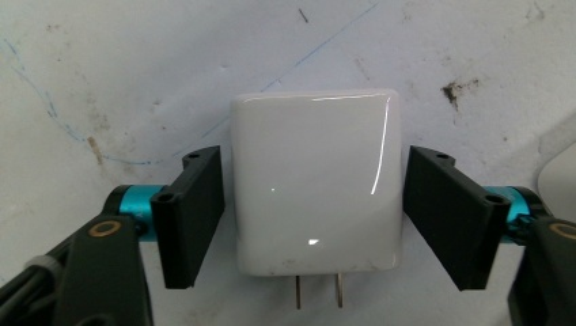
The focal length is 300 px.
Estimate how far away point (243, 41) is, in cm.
10.2
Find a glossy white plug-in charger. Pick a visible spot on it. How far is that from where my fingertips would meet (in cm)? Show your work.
Where the fingertips would meet: pixel (314, 168), depth ≈ 11.2 cm
Glossy white plug-in charger: pixel (317, 139), depth ≈ 7.7 cm
Ahead = object depth - fingertip depth = 7.7 - 11.2 = -3.5 cm
Right of the fingertips ≈ -0.2 cm
Down from the fingertips ≈ -0.8 cm
Distance = √(ahead² + right² + down²) = √((-3.5)² + (-0.2)² + (-0.8)²) = 3.6 cm
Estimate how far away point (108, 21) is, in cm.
10.2
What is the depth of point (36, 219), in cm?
10.5
